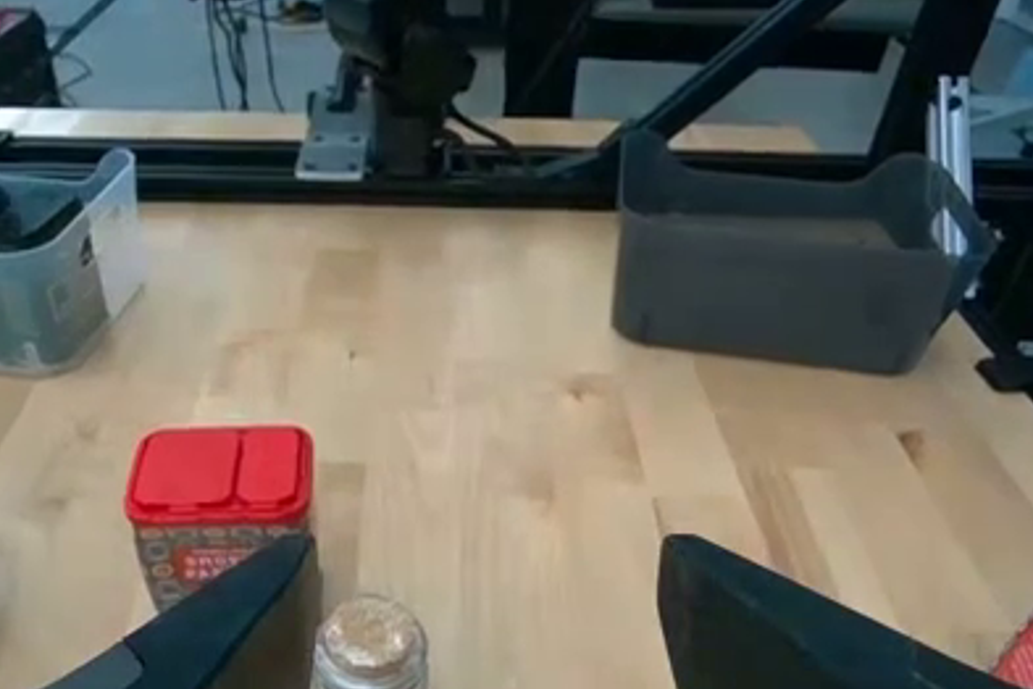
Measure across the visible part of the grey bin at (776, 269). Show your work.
Physical size ≈ 18.8 cm
Opposite edges: (622, 240), (978, 271)
Size in the image = √((978 − 622)² + (271 − 240)²) = 357 px
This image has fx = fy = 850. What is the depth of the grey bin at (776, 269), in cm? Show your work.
Distance = focal length × physical size / size in the image = 850 × 18.8 / 357 = 44.8 cm
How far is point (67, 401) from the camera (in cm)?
46.3
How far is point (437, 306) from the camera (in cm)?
54.0
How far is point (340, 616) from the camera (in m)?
0.286
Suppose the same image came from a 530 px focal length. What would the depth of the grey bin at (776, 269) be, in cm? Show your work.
Distance = focal length × physical size / size in the image = 530 × 18.8 / 357 = 27.9 cm
